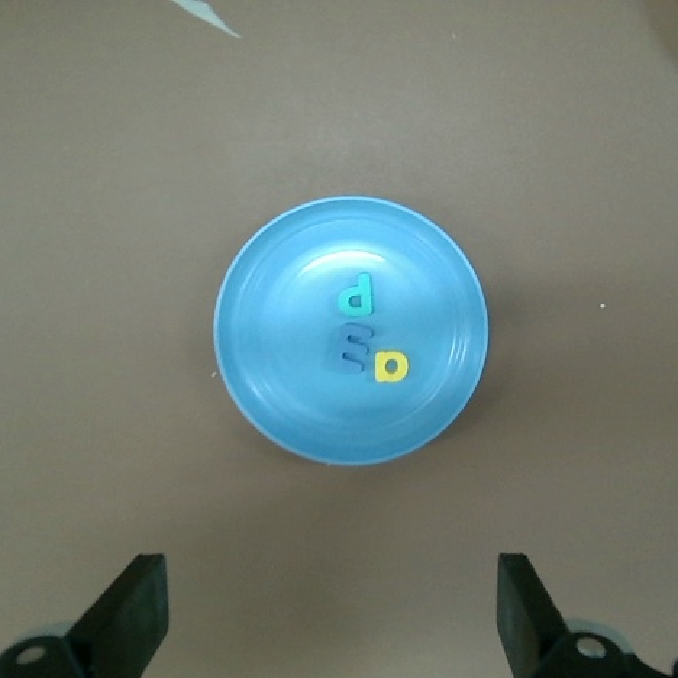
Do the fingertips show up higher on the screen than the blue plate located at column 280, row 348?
no

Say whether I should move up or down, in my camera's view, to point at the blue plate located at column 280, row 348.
up

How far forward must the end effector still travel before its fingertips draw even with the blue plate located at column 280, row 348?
around 265 mm

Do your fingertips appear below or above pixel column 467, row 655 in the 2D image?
above

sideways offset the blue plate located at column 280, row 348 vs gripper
58 mm left

